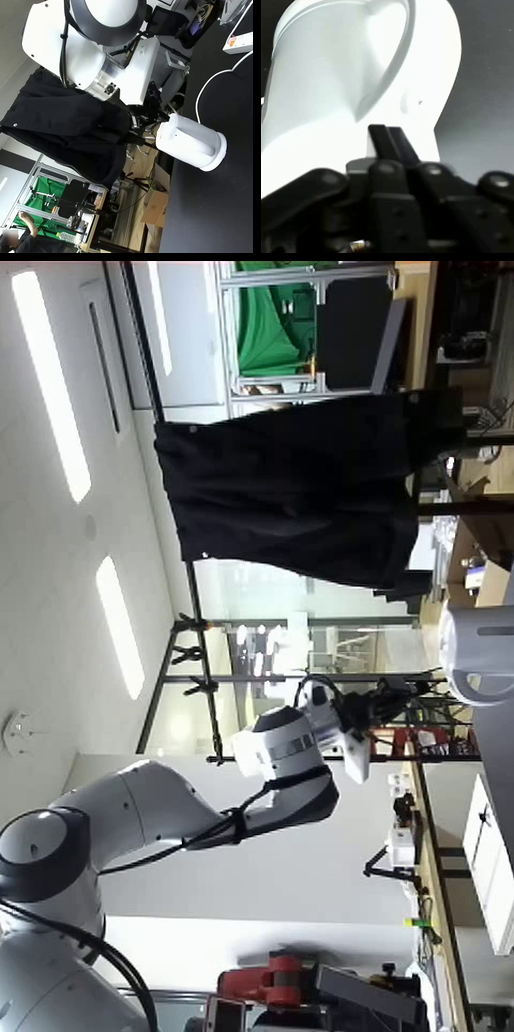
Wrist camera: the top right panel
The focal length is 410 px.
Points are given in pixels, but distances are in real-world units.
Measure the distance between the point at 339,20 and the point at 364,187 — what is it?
0.211 metres

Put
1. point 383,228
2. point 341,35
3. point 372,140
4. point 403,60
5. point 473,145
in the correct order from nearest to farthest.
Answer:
point 383,228, point 372,140, point 403,60, point 341,35, point 473,145

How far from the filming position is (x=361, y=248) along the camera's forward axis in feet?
0.323

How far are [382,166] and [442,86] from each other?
0.112m

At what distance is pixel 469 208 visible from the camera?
10.6cm

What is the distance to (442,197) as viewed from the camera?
114mm

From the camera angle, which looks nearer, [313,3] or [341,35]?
[341,35]

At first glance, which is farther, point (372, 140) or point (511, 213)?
point (372, 140)

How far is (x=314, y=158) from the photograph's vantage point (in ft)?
0.785

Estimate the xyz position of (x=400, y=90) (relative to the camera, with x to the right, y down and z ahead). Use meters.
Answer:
(0.006, -0.020, 0.228)

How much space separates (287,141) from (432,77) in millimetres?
91

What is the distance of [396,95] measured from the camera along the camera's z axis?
0.748 ft

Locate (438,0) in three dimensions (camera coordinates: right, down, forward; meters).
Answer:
(0.029, -0.075, 0.247)

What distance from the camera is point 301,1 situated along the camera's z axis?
0.352m

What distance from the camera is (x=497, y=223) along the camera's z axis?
102 mm

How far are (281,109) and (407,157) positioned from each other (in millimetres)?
134

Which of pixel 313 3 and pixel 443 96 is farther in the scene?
pixel 313 3

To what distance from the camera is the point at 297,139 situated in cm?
23.5

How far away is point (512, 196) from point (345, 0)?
257 millimetres

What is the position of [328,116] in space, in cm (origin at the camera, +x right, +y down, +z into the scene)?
(-3.4, -0.6, 23.3)

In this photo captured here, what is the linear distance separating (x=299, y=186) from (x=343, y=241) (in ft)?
0.080

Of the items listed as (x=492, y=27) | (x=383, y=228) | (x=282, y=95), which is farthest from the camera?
(x=492, y=27)

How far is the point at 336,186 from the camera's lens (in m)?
0.118
